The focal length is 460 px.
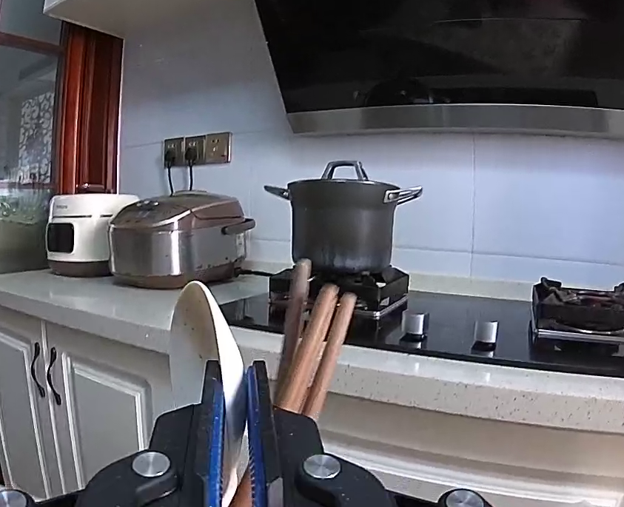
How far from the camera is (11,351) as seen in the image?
900mm

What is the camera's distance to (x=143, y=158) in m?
1.438

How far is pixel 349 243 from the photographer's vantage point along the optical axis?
776 mm

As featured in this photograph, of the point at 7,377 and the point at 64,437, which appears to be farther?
the point at 7,377

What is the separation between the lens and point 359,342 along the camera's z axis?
60.4 cm

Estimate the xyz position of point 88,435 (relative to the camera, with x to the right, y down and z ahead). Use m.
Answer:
(-0.442, 0.373, 0.793)

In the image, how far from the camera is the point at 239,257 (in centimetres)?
112.9

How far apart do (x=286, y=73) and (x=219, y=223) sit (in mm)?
387

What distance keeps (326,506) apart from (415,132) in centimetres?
107.0

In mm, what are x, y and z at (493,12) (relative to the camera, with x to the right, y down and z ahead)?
(377, -468, 765)

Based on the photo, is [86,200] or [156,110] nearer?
[86,200]

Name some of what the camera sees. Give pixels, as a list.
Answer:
- cream spoon [198, 346]

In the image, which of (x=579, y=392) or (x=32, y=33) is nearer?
(x=579, y=392)

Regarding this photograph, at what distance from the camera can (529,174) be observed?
0.956 meters

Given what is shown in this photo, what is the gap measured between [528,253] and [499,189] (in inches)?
6.25

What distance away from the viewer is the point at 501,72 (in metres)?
0.828

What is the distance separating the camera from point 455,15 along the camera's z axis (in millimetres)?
799

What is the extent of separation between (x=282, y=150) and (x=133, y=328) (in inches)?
27.65
